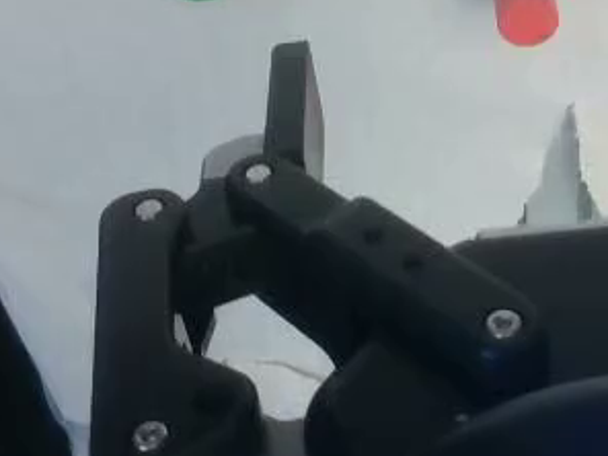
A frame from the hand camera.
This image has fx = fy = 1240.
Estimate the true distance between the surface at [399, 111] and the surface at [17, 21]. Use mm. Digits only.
211
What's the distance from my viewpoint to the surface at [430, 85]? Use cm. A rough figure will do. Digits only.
69
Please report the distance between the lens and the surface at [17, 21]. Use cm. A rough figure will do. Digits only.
67
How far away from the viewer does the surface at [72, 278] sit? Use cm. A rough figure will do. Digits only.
83
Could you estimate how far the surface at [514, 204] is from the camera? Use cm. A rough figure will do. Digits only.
75
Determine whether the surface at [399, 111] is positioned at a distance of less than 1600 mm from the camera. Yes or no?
Yes
